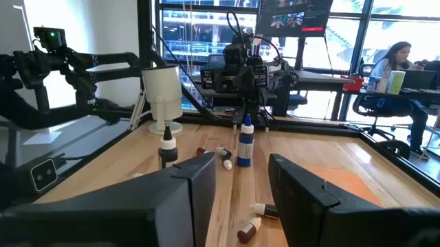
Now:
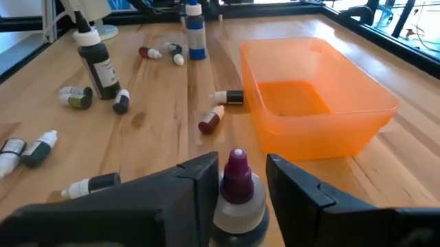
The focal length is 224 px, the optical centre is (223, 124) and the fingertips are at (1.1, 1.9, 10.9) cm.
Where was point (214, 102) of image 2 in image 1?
[253, 212]
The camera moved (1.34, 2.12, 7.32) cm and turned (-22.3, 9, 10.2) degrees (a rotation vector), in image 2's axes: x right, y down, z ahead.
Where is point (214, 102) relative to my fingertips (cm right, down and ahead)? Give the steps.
Same point in image 1: (253, 212)
Lens distortion: small, but the shift is too small to rely on once the turn is undone
Estimated depth ≈ 32.4 cm
Right of the camera = (x - centre x) · depth / focal length = (214 - 223) · 32.4 / 224 = -1.3 cm
Down from the camera = (y - centre y) · depth / focal length = (102 - 124) · 32.4 / 224 = -3.2 cm
From the fingertips = (right, down, depth) - fingertips = (-1.3, -3.2, 32.4) - (1.1, 1.9, 10.9) = (-2.4, -5.1, 21.5) cm
Would the fingertips close on that exact spot? no
